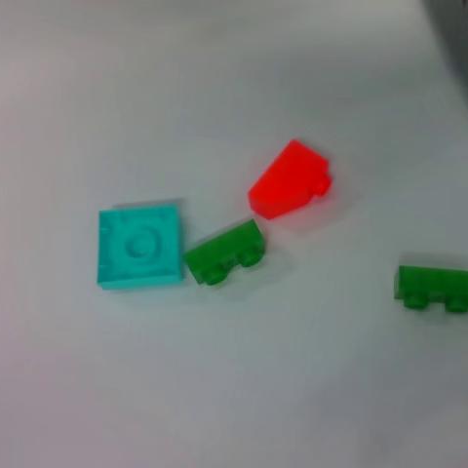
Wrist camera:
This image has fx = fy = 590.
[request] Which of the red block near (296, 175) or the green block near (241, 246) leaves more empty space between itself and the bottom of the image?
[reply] the red block
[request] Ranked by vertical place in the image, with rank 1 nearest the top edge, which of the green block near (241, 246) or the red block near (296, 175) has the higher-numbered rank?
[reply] the green block
